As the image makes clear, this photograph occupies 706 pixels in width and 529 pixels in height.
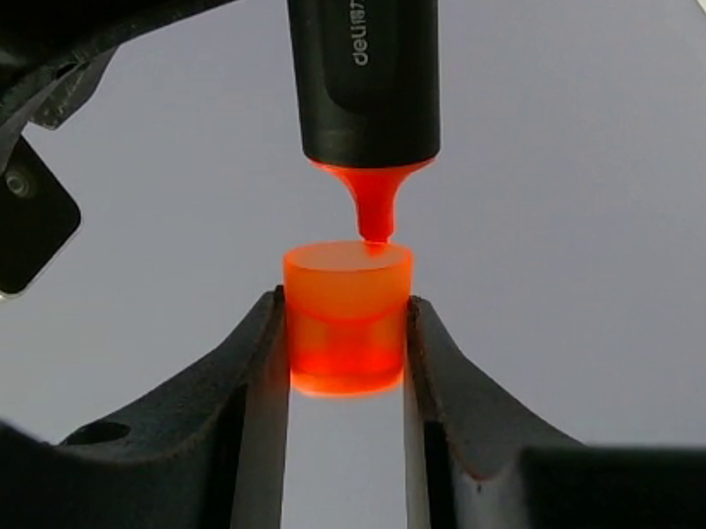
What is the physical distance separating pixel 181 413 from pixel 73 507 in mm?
38

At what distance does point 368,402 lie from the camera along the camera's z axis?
61.9 centimetres

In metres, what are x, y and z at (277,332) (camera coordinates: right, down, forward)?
(-0.014, 0.012, 0.124)

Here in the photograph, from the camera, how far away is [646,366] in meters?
0.603

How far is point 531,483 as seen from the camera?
4.0cm

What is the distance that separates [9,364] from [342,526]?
36.5 centimetres

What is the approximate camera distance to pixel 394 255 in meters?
0.144

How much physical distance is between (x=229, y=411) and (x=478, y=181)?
557mm

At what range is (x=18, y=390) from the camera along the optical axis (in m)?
0.685

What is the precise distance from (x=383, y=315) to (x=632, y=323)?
1.729ft

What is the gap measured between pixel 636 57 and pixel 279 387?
58.4 cm

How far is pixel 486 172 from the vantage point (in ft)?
2.019

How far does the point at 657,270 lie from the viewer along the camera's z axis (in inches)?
23.46

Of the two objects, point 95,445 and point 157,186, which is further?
point 157,186

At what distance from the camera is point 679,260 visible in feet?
1.943

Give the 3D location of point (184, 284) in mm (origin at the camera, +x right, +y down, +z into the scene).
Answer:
(-162, 18, 659)

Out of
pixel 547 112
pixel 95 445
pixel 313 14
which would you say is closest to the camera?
pixel 95 445

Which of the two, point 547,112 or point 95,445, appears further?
point 547,112

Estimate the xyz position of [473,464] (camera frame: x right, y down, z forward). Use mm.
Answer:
(11, 18, 61)

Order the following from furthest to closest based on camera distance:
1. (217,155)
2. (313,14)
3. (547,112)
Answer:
(217,155) > (547,112) > (313,14)

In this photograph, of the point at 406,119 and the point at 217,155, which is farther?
the point at 217,155

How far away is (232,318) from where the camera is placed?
2.154 ft

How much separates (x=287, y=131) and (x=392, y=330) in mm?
523
